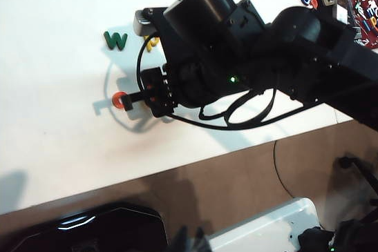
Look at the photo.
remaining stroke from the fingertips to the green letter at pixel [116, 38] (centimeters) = 38
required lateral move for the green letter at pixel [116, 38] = left
